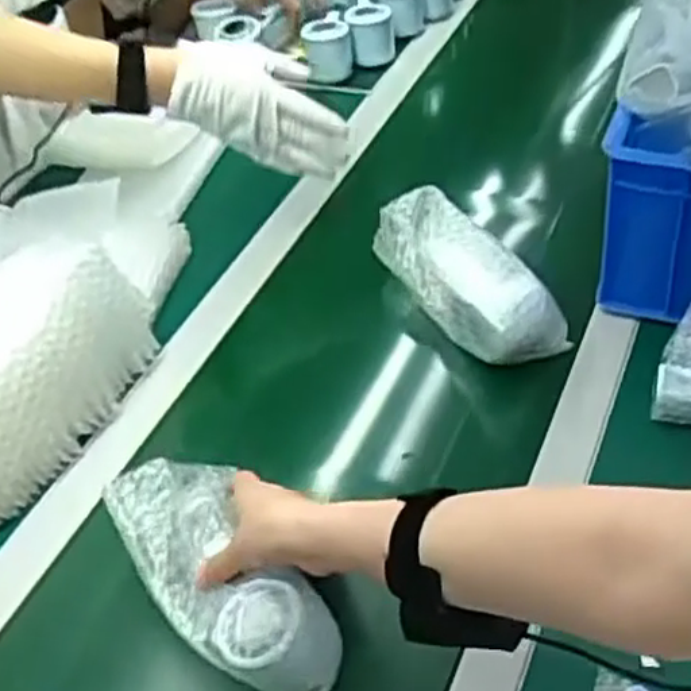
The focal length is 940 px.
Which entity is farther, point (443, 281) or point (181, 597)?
point (443, 281)

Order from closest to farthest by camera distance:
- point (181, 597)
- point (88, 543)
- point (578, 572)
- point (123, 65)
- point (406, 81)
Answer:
point (578, 572) < point (181, 597) < point (88, 543) < point (123, 65) < point (406, 81)

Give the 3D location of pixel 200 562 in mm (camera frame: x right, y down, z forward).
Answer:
(-95, 143, 623)

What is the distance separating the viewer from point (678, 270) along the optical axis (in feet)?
2.48

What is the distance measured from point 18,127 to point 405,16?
1.556 ft

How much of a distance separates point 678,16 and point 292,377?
1.856 ft

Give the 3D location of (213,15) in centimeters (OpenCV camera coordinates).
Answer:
(-15.8, -40.4, 119.9)

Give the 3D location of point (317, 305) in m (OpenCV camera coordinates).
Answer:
(-0.030, -0.045, 1.093)

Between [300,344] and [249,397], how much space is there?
3.25 inches

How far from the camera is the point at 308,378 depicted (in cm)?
108.4

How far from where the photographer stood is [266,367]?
1.06 m

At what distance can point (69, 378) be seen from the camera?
0.74 m

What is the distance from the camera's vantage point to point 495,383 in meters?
0.79

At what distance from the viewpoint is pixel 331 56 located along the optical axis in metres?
1.13

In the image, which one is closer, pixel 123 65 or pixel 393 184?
pixel 123 65

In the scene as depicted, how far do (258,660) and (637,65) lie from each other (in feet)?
1.68

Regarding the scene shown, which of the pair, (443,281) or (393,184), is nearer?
(443,281)

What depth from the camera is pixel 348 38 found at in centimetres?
113.4

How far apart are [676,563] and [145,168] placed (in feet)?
2.70

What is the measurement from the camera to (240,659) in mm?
557

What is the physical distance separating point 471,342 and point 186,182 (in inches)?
15.95

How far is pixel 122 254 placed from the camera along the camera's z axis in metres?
0.86

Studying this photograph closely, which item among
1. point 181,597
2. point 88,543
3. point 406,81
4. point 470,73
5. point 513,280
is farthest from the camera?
point 470,73
